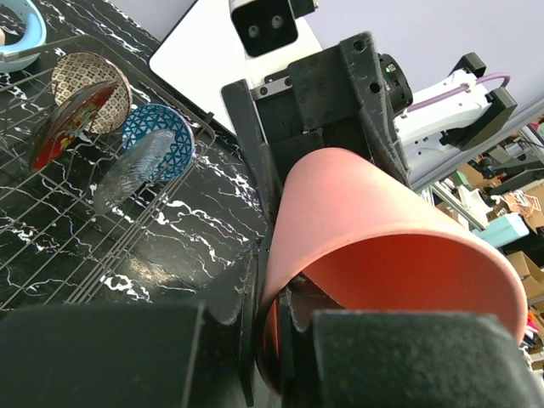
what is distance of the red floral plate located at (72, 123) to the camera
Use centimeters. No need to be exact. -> 41
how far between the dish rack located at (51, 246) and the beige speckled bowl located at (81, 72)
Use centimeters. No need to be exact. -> 27
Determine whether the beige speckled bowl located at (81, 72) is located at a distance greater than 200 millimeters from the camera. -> yes
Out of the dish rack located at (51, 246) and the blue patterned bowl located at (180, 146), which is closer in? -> dish rack
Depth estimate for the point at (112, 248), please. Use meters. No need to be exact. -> 0.47
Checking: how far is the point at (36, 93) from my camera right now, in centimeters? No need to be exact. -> 52
